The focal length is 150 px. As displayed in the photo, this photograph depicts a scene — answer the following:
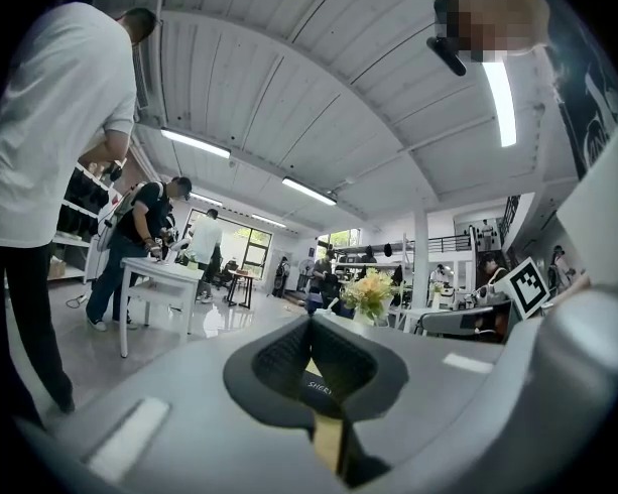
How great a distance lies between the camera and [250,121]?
1.841 m

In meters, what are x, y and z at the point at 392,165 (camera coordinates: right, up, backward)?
(1.469, 1.423, -2.266)

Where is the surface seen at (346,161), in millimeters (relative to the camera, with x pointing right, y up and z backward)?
(664, 1521, -2445)

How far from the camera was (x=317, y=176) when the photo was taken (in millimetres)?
3018

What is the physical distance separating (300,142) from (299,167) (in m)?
0.651

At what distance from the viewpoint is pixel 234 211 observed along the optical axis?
518.5 centimetres

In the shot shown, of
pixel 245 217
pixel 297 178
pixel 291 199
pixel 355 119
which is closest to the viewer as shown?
pixel 355 119

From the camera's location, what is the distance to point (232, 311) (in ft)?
9.472

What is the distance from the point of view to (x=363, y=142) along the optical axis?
1.956 m

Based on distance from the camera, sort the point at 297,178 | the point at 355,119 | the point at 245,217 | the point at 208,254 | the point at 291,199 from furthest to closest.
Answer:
the point at 245,217
the point at 291,199
the point at 297,178
the point at 208,254
the point at 355,119

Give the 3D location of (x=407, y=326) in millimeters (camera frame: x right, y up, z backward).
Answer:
(1130, -921, -1459)

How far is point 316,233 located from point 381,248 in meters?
2.865

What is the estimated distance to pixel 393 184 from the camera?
2746 millimetres

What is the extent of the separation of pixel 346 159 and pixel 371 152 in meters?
0.459

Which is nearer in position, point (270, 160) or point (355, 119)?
point (355, 119)

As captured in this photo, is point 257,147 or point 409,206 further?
point 409,206

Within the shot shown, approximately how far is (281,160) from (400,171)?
2.257 meters

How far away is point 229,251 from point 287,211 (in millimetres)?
2607

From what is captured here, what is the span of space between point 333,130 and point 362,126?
42.4 centimetres

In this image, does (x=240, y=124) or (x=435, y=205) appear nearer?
(x=240, y=124)

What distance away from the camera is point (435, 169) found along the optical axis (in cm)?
203.7

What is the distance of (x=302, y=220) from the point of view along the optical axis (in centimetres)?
536.5

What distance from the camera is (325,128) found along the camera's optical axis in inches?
73.00
